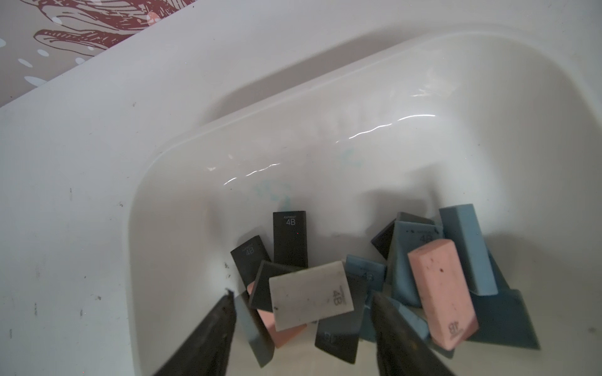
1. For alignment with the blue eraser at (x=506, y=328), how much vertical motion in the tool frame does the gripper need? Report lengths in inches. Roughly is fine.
down by 1
